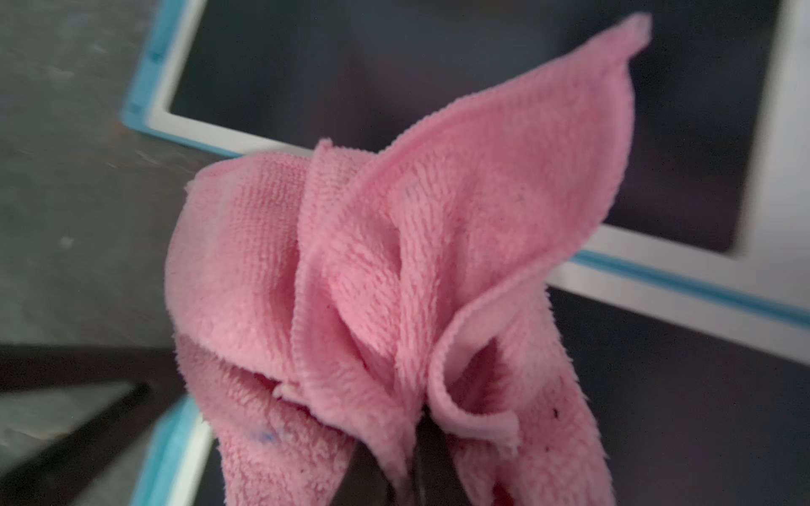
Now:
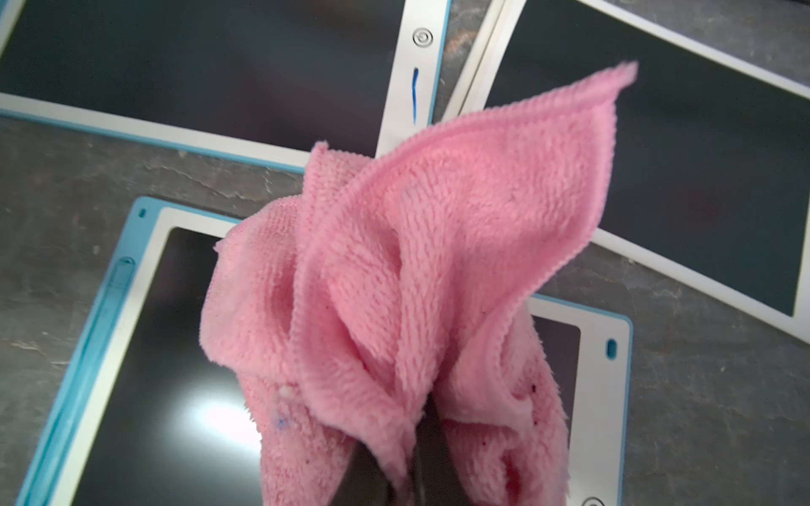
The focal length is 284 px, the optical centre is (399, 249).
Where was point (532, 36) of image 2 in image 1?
out of view
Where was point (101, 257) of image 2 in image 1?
hidden
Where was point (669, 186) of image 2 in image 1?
out of view
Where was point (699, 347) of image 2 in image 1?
out of view
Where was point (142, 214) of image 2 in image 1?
hidden
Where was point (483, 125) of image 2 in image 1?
moved
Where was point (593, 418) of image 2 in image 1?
out of view
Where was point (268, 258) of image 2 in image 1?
moved
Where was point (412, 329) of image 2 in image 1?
moved
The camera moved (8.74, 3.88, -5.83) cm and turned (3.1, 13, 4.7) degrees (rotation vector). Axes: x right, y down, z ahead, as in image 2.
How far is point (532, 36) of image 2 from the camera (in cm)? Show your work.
In image 1: out of view, so can't triangulate
Estimated depth ≈ 19.2 cm
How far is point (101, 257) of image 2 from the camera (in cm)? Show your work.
In image 1: hidden, so can't triangulate
Estimated depth ≈ 15.6 cm
